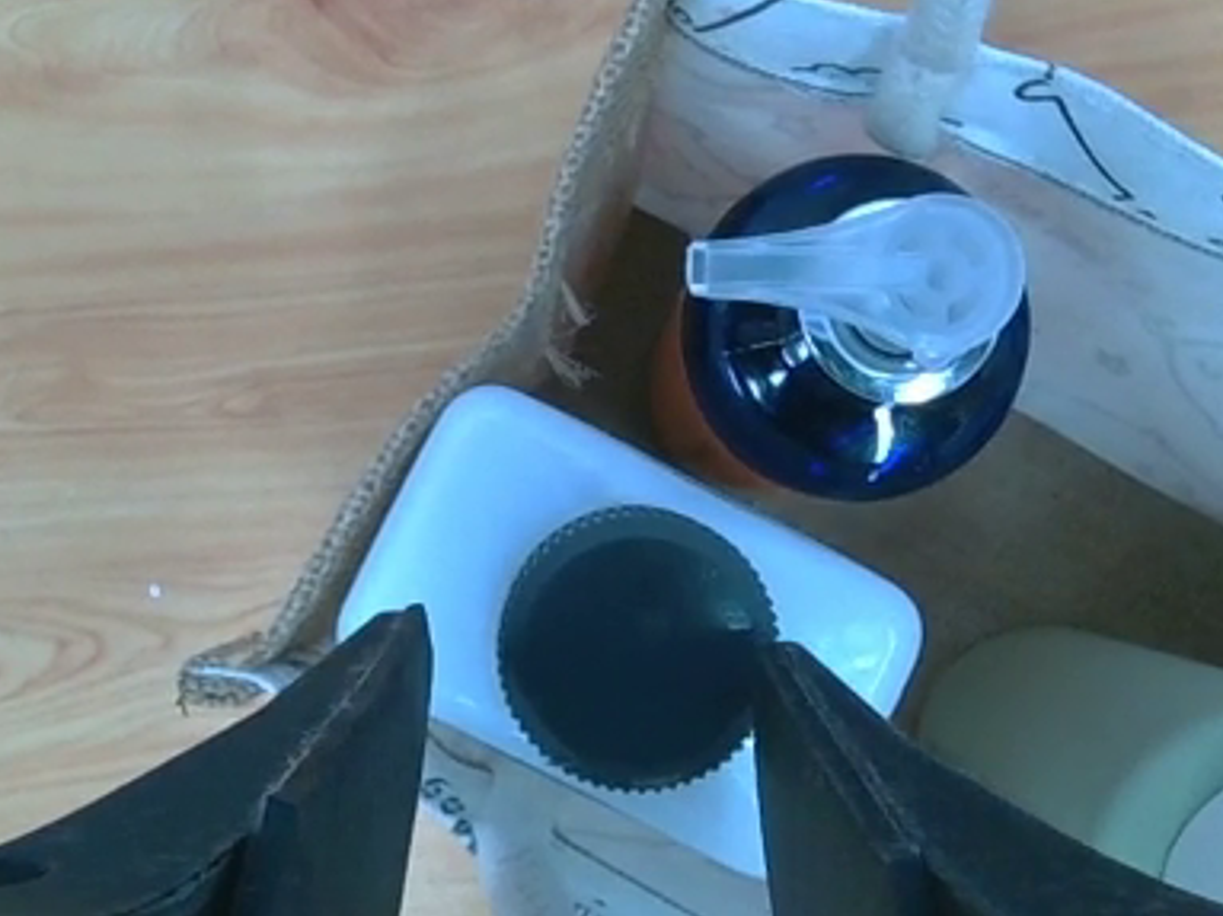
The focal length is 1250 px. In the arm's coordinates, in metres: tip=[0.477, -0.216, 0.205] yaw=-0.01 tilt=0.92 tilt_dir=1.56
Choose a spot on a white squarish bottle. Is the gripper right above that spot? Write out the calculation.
White squarish bottle: pixel (630, 652)
Going straight down, the gripper lands at: (588, 655)
Gap right in the image ≈ 0.005 m
Gap up in the image ≈ 0.000 m
Image right, in the arm's axes = (cos(yaw), sin(yaw)) = (cos(-0.01), sin(-0.01)) = (1.000, -0.010)
Image up, in the arm's axes = (-sin(yaw), cos(yaw)) = (0.010, 1.000)
Move = gap right * image right + gap up * image up = 0.005 * (1.000, -0.010) + 0.000 * (0.010, 1.000) = (0.005, 0.000) m
New position = tip + move = (0.477, -0.216) + (0.005, 0.000) = (0.482, -0.216) m
Distance to move = sqrt(0.005^2 + 0.000^2) = 0.005 m
Lined up (within 0.02 m)? 0.005 < 0.02, so yes
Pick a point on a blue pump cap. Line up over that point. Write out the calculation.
Blue pump cap: pixel (857, 330)
Going straight down, the gripper lands at: (588, 655)
Gap right in the image ≈ 0.035 m
Gap up in the image ≈ 0.042 m
Image right, in the arm's axes = (cos(yaw), sin(yaw)) = (cos(-0.01), sin(-0.01)) = (1.000, -0.010)
Image up, in the arm's axes = (-sin(yaw), cos(yaw)) = (0.010, 1.000)
Move = gap right * image right + gap up * image up = 0.035 * (1.000, -0.010) + 0.042 * (0.010, 1.000) = (0.035, 0.042) m
New position = tip + move = (0.477, -0.216) + (0.035, 0.042) = (0.512, -0.174) m
Distance to move = sqrt(0.035^2 + 0.042^2) = 0.055 m
Already lined up (within 0.02 m)? 0.055 >= 0.02, so no
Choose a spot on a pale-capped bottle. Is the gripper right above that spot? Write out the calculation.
Pale-capped bottle: pixel (1215, 793)
Going straight down, the gripper lands at: (588, 655)
Gap right in the image ≈ 0.104 m
Gap up in the image ≈ -0.025 m
Image right, in the arm's axes = (cos(yaw), sin(yaw)) = (cos(-0.01), sin(-0.01)) = (1.000, -0.010)
Image up, in the arm's axes = (-sin(yaw), cos(yaw)) = (0.010, 1.000)
Move = gap right * image right + gap up * image up = 0.104 * (1.000, -0.010) + (-0.025) * (0.010, 1.000) = (0.104, -0.026) m
New position = tip + move = (0.477, -0.216) + (0.104, -0.026) = (0.581, -0.242) m
Distance to move = sqrt(0.104^2 + (-0.026)^2) = 0.107 m
Lined up (within 0.02 m)? 0.107 >= 0.02, so no
